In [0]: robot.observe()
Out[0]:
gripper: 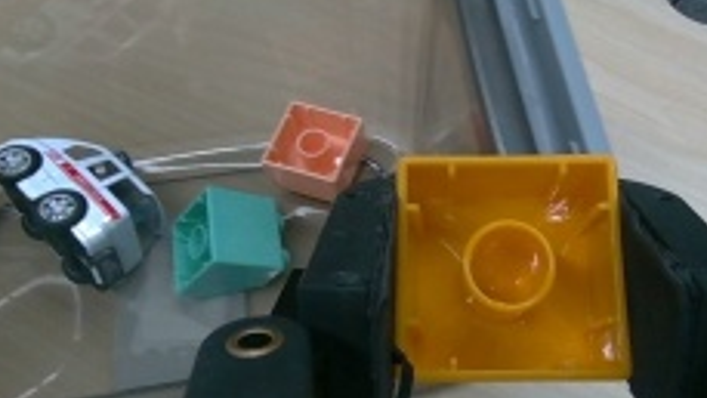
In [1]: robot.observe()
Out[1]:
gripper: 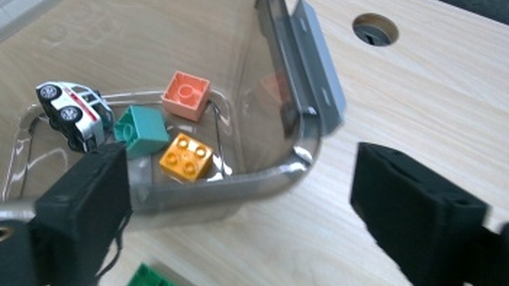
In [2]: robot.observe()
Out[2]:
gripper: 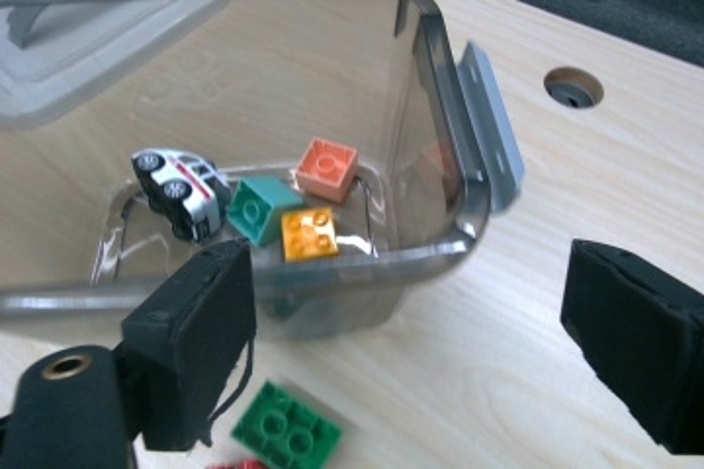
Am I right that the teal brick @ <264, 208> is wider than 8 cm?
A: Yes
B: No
B: No
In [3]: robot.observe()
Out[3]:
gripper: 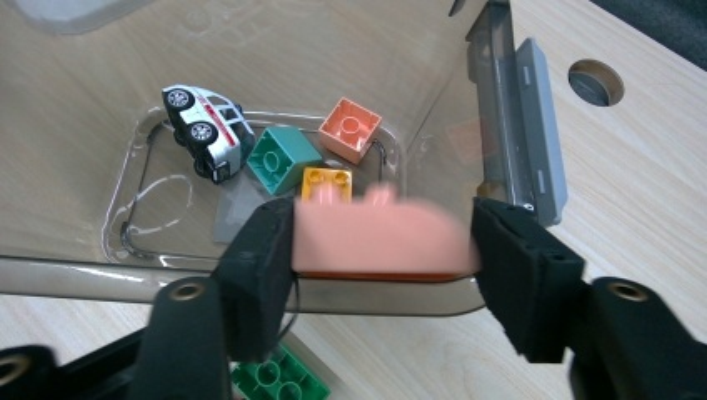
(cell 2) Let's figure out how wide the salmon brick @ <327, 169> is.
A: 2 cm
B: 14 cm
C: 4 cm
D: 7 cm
C: 4 cm
